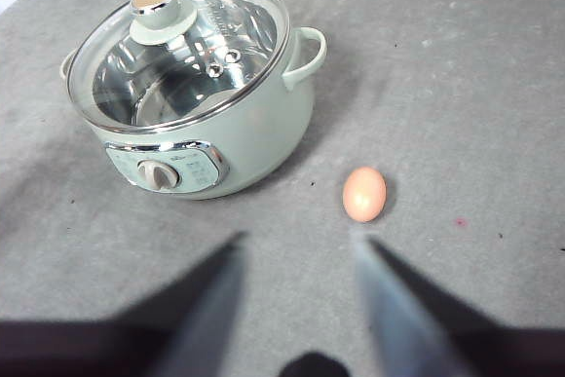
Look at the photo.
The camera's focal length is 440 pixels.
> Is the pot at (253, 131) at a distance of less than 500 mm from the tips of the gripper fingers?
Yes.
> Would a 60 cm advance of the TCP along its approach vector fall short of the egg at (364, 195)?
No.
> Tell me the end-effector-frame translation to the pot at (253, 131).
52 mm left, 60 mm down and 288 mm forward.
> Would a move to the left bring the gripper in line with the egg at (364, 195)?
No.
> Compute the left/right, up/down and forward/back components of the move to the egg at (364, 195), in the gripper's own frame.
55 mm right, 116 mm down and 264 mm forward.
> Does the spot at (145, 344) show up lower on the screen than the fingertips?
Yes.
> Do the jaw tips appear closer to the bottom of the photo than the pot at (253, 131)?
Yes.
